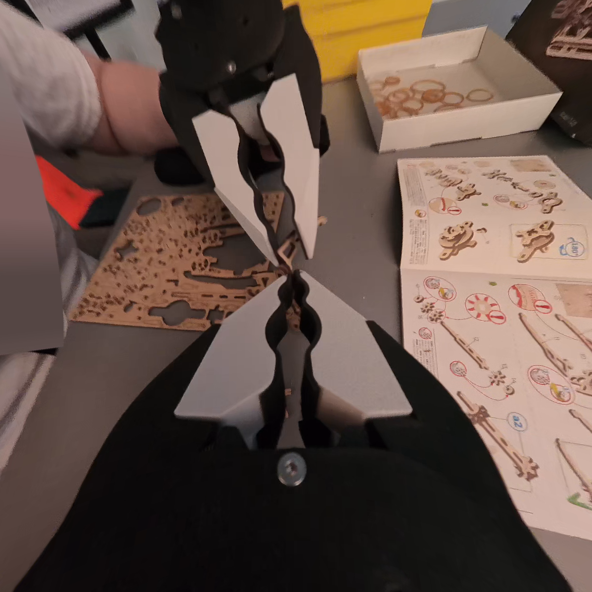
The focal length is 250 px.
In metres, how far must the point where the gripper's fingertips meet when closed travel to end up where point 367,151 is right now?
0.224

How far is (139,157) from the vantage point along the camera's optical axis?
35.1 centimetres

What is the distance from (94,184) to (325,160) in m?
1.730

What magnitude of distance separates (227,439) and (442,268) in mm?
203

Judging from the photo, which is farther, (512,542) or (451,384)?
(451,384)

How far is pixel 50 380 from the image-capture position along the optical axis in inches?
8.02

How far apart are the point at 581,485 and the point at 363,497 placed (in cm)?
17.0

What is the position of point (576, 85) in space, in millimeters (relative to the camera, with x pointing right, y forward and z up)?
(265, 234, 198)

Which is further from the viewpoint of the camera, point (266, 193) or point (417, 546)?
point (266, 193)

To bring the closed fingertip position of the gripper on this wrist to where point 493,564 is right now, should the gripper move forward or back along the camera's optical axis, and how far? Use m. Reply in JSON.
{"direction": "back", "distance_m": 0.114}

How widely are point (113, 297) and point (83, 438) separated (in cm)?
11.7

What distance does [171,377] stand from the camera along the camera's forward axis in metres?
0.074

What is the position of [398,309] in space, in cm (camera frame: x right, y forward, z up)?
(7.9, 19.2, -1.0)

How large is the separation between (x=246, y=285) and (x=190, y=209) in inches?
5.06

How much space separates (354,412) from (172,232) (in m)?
0.267

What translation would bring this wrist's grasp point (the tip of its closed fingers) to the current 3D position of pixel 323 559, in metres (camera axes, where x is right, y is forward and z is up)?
(0.006, -0.114, -0.055)

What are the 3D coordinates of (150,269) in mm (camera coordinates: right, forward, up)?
(-143, 244, 27)

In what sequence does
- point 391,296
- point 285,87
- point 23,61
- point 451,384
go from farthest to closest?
1. point 23,61
2. point 391,296
3. point 451,384
4. point 285,87

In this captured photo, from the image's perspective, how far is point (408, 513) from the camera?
0.145ft

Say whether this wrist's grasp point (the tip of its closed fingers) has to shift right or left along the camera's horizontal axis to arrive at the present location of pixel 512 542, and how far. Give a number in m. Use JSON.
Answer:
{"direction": "right", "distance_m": 0.040}

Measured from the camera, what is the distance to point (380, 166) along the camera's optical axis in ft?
0.899

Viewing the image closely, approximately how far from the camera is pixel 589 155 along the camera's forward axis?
0.783ft

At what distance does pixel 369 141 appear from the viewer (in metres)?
0.299

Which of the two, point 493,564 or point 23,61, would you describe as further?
point 23,61

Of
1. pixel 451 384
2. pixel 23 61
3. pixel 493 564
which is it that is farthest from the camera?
pixel 23 61

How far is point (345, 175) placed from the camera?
275 millimetres

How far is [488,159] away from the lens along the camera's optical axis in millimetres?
253
